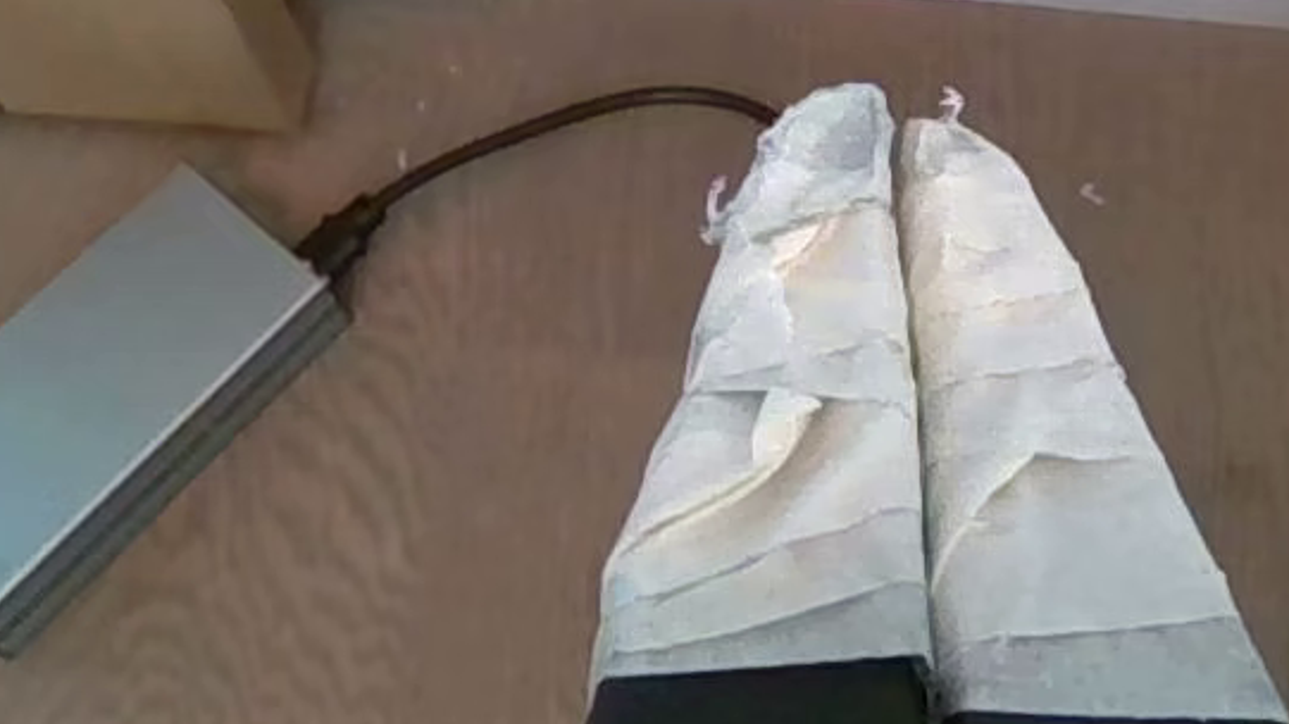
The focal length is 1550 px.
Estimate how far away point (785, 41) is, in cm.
85.3
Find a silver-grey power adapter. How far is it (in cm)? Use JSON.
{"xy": [34, 458], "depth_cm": 69.5}
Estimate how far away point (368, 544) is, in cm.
73.3
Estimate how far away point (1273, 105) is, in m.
0.831
